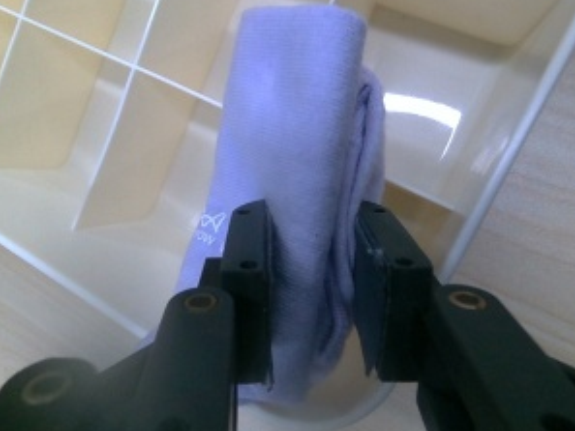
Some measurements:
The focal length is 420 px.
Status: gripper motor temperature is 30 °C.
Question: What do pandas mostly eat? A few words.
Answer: Mostly bamboo

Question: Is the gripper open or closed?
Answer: Open

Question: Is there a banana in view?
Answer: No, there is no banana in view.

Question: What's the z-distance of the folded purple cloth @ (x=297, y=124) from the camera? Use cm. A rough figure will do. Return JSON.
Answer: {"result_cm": 9}

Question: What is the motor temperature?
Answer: The gripper motor temperature is 30 °C.

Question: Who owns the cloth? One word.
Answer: Unknown

